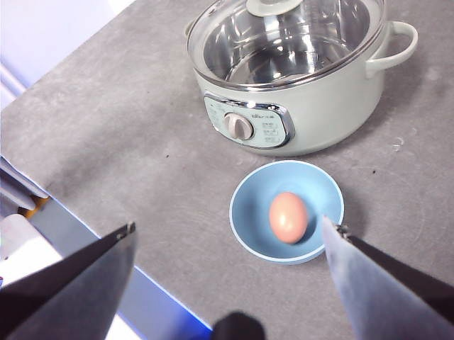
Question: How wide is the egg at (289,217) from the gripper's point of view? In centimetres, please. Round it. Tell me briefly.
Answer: Probably around 4 centimetres.

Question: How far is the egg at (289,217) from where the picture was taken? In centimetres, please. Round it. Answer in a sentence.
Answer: I'd say 35 centimetres.

